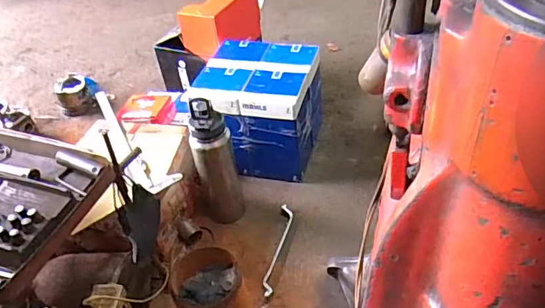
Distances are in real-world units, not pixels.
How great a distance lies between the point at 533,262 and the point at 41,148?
1.968 feet

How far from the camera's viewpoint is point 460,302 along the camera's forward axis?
31.2 cm

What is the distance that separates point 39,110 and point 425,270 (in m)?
1.352

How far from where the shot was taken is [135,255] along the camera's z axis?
0.746 meters

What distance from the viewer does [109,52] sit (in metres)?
1.626

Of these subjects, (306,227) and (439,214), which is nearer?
(439,214)

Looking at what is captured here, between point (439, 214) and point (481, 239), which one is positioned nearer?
point (481, 239)

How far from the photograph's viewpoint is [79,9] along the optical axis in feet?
6.182

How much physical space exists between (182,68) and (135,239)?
60.8 cm

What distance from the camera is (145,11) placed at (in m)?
1.826

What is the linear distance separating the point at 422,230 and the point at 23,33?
1870mm

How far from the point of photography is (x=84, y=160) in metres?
0.610

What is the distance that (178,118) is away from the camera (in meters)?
1.158

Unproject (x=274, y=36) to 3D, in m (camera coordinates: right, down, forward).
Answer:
(0.006, -0.403, 1.637)

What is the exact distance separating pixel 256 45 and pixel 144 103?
0.964ft

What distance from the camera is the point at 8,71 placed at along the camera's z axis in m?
1.564

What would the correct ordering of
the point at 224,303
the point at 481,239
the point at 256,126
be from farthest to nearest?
1. the point at 256,126
2. the point at 224,303
3. the point at 481,239

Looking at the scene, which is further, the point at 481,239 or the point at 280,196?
the point at 280,196

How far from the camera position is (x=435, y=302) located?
34.3 cm

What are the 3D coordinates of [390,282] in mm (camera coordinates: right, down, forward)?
(90, 97, 361)

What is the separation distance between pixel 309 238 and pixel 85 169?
0.489 meters

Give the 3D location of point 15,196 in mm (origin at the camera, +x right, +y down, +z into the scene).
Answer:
(-302, 49, 562)

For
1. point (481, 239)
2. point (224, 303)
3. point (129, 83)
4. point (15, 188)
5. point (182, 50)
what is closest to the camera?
point (481, 239)
